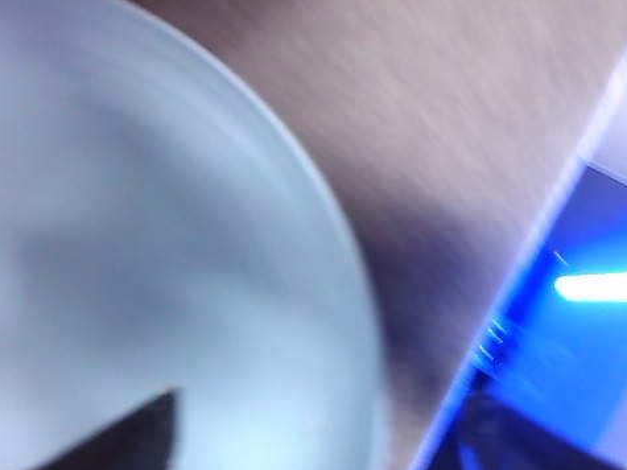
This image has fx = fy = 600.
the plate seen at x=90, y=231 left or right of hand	left
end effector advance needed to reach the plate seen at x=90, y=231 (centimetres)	5.4
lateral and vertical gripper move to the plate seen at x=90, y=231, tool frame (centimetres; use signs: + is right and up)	(-6.8, 2.5)
